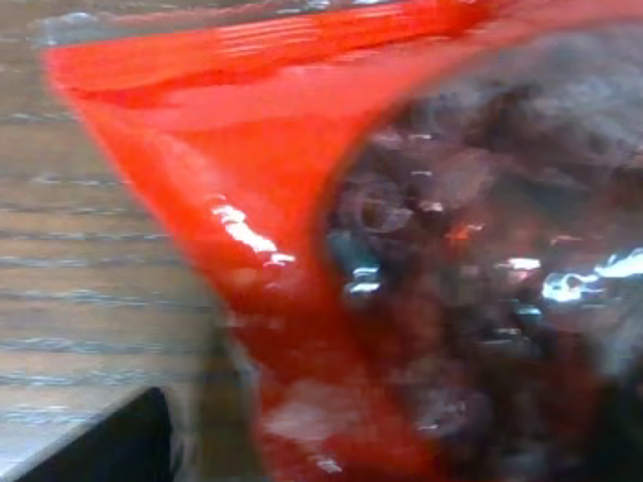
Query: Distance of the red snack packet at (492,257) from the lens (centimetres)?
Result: 7.8 centimetres
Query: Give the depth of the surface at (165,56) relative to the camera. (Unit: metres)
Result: 0.084 metres
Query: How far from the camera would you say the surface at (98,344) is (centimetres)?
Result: 11.3 centimetres
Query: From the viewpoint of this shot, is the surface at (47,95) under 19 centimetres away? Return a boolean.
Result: true
